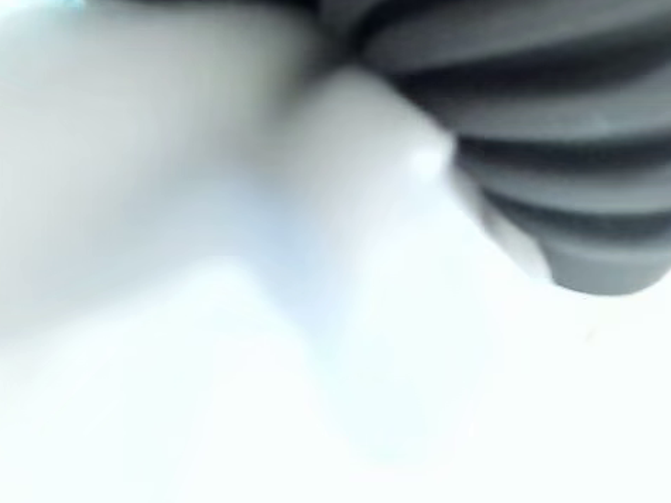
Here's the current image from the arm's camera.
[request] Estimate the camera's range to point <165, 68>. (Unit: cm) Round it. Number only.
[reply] 10
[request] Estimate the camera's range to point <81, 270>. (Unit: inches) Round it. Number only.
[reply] 4
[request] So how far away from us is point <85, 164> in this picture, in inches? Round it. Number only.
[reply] 4
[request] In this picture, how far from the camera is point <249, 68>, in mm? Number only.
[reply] 95
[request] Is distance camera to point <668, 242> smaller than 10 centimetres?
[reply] Yes.
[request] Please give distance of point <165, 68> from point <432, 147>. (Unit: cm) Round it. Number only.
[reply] 6
